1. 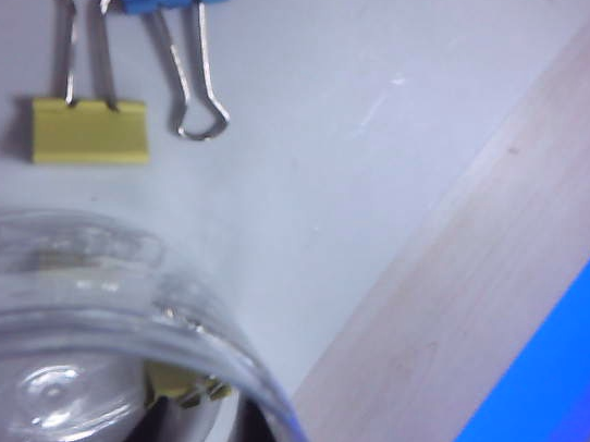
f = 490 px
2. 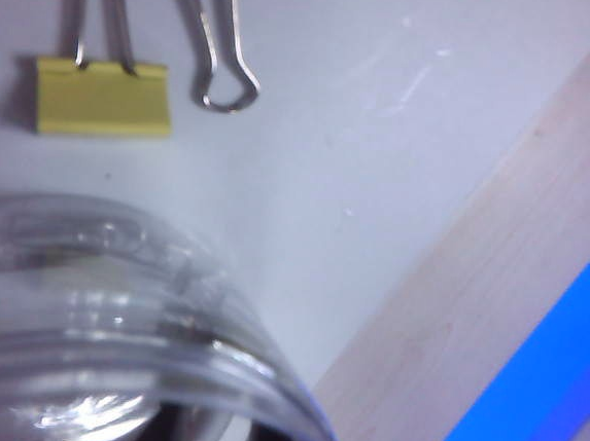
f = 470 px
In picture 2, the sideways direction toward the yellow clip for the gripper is left.
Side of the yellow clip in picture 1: left.
